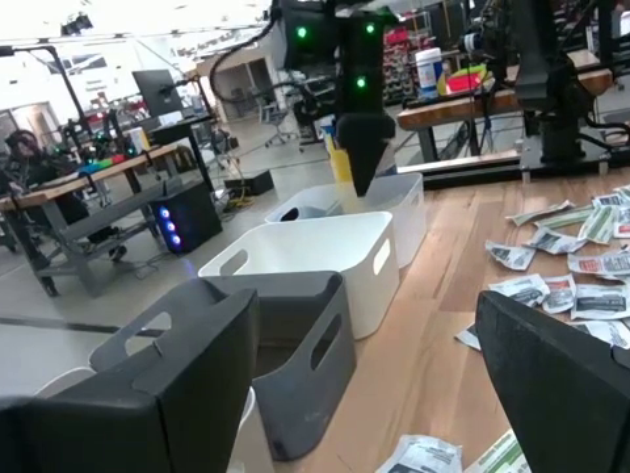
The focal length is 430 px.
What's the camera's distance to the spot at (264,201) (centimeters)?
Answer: 431.8 cm.
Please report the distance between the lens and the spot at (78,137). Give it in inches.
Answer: 135.5 in.
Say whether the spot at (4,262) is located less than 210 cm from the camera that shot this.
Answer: No.
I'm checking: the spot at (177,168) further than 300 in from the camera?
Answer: No.
